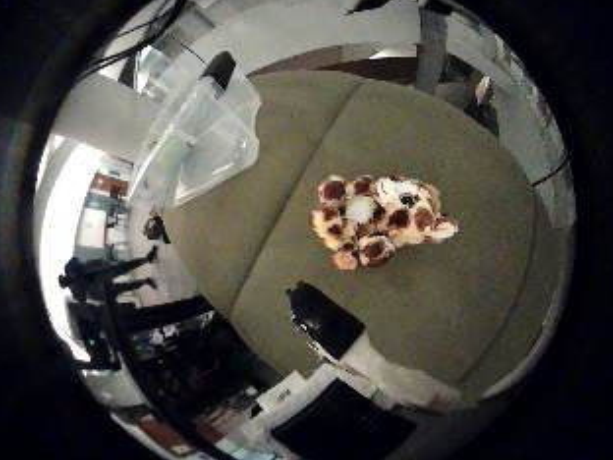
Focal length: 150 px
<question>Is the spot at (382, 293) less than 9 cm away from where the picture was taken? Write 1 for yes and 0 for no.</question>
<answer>0</answer>
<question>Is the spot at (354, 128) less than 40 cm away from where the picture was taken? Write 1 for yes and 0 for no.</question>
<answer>1</answer>
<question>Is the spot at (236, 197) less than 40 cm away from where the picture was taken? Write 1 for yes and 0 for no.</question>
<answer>1</answer>
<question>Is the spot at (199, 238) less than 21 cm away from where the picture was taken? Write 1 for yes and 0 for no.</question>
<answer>0</answer>
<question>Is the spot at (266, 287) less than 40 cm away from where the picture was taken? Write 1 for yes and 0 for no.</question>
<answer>1</answer>
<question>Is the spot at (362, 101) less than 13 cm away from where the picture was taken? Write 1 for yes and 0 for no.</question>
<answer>0</answer>
